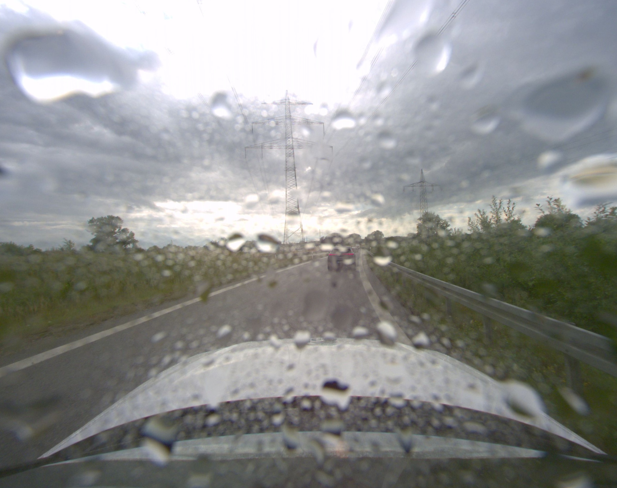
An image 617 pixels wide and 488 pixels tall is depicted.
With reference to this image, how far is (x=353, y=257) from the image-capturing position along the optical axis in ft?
48.3

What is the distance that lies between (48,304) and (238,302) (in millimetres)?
5996

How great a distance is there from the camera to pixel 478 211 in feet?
35.5

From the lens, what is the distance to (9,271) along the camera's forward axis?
27.7ft

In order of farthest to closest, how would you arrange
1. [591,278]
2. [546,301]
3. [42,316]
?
[42,316] > [546,301] > [591,278]

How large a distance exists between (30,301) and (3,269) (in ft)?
8.16

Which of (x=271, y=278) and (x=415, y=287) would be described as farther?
(x=271, y=278)

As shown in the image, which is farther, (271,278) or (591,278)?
(271,278)

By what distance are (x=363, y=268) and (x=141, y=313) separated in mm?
12853

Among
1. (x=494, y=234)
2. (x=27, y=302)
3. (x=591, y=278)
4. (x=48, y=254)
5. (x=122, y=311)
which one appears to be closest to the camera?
(x=591, y=278)

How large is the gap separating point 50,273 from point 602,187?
50.2 feet

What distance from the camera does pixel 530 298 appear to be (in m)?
5.63

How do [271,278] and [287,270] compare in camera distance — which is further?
[287,270]

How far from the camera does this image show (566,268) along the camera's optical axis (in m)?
5.18

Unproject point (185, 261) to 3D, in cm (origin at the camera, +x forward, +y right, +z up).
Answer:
(1713, -825, -117)

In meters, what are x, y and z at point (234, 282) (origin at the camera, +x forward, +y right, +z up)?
(10.88, -3.15, -1.64)

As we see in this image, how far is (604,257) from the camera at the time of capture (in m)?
4.38

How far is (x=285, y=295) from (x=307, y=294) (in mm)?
726

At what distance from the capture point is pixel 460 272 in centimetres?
974

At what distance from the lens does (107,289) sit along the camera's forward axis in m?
9.84

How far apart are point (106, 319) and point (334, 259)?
11103mm

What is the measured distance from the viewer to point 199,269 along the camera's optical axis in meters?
16.1

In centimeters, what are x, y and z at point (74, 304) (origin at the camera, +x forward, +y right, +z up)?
(802, -730, -185)
